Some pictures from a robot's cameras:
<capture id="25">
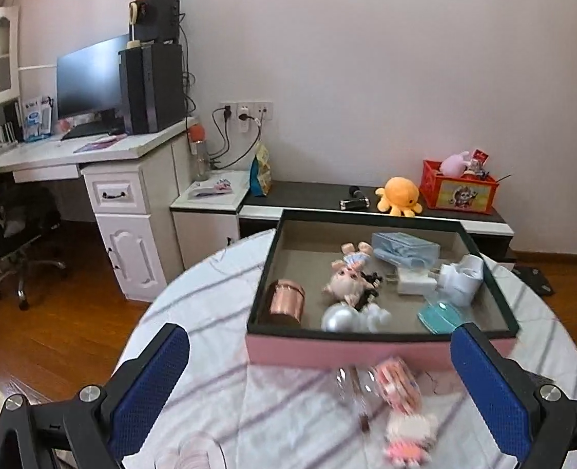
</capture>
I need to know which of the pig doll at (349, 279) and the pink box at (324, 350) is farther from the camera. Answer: The pig doll
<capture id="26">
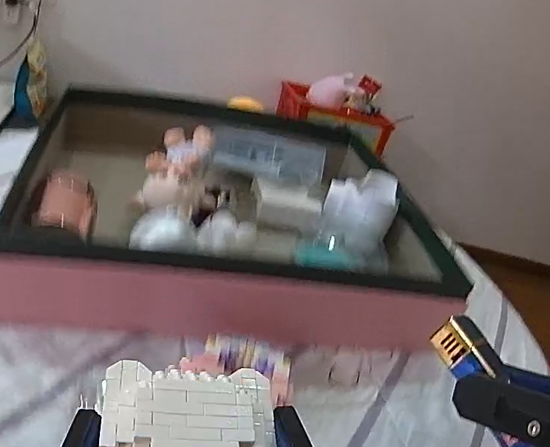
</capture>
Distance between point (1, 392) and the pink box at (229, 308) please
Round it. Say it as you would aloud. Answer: Twelve centimetres
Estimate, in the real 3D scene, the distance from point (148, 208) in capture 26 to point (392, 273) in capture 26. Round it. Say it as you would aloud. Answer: Sixteen centimetres
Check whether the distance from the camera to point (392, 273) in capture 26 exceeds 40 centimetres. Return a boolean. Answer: False
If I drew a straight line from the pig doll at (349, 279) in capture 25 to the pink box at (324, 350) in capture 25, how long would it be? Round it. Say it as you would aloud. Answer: Ten centimetres
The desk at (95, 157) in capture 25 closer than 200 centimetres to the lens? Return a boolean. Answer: True
